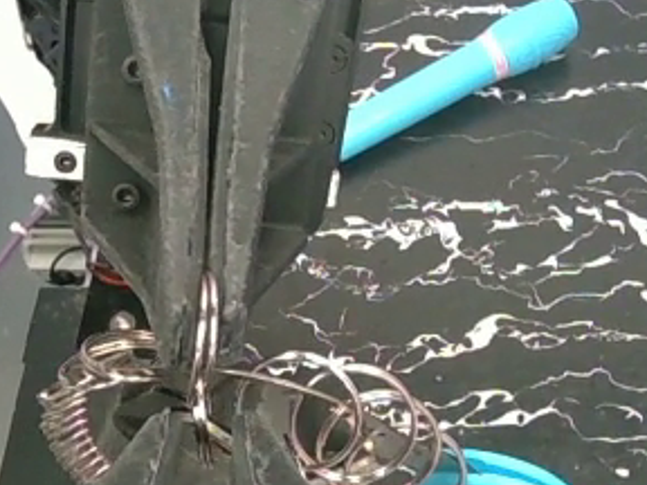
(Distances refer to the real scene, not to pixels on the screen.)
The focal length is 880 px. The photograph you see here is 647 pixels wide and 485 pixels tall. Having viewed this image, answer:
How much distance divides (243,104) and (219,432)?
2.41 inches

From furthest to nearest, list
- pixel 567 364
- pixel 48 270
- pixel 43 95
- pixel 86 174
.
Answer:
pixel 48 270, pixel 567 364, pixel 43 95, pixel 86 174

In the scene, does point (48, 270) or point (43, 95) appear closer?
point (43, 95)

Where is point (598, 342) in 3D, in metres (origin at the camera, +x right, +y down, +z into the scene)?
(0.176, 0.066, 0.589)

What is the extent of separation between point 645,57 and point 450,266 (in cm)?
22.8

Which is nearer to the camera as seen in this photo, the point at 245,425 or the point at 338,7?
the point at 245,425

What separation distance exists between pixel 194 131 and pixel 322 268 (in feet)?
1.586

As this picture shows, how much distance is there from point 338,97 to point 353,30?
0.63 inches

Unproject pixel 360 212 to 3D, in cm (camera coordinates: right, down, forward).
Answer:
(2.6, -2.2, 66.6)

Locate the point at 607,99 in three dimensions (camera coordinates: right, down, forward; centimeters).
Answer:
(20.7, -10.3, 68.8)

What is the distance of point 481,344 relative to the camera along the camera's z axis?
0.598 m

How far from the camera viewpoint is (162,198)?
158mm

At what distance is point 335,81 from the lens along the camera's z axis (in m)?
0.213

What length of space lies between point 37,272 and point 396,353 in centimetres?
28.9

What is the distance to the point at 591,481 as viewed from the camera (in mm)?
542

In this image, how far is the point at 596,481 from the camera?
542mm

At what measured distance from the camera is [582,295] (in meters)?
0.608

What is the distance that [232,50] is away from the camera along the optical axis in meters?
0.174

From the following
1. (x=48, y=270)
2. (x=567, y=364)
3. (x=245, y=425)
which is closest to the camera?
(x=245, y=425)

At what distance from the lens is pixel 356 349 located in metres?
0.607

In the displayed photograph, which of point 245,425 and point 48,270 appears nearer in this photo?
point 245,425

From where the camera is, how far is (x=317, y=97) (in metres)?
0.211

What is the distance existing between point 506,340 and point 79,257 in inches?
12.81
